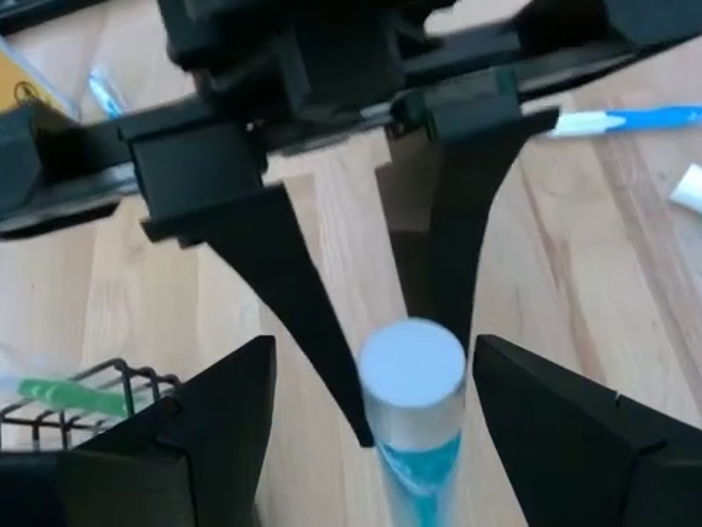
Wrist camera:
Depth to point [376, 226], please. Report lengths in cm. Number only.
32.5
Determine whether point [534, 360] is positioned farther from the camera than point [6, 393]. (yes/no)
No.
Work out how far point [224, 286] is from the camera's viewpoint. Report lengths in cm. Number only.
33.3
